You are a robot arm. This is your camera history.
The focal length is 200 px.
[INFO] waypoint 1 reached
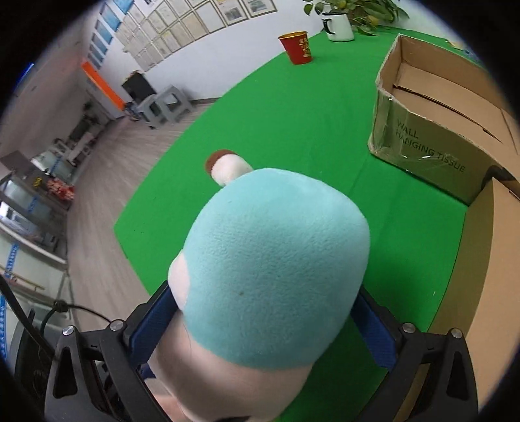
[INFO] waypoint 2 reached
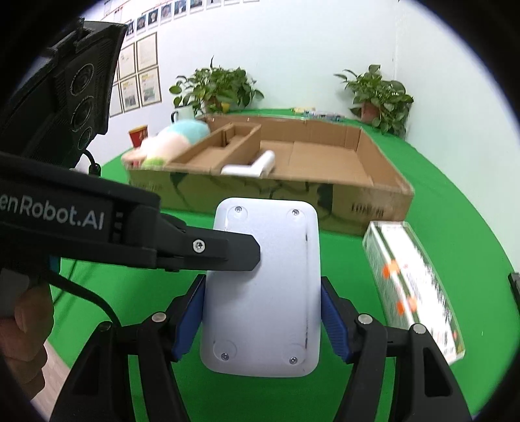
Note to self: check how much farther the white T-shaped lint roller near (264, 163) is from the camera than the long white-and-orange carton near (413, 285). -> The additional distance from the camera to the white T-shaped lint roller near (264, 163), beyond the long white-and-orange carton near (413, 285), is 176 mm.
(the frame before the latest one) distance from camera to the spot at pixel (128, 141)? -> The scene depth at the spot at pixel (128, 141) is 2639 mm.
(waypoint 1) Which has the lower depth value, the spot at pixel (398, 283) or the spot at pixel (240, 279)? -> When the spot at pixel (398, 283) and the spot at pixel (240, 279) are compared by distance to the camera, the closer is the spot at pixel (240, 279).
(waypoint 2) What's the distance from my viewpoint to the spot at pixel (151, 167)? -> The distance between the camera and the spot at pixel (151, 167) comes out to 234 mm.
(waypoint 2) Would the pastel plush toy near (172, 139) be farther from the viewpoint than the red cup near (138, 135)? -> No.
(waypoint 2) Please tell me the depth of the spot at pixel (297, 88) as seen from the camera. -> The distance between the camera and the spot at pixel (297, 88) comes out to 966 mm.
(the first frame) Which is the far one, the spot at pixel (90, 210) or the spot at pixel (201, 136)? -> Measured from the camera, the farther of the spot at pixel (90, 210) and the spot at pixel (201, 136) is the spot at pixel (90, 210).
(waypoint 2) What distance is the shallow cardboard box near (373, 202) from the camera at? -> From where the picture was taken, the shallow cardboard box near (373, 202) is about 200 mm away.
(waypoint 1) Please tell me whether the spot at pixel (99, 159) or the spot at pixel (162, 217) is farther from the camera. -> Measured from the camera, the farther of the spot at pixel (99, 159) and the spot at pixel (162, 217) is the spot at pixel (99, 159).
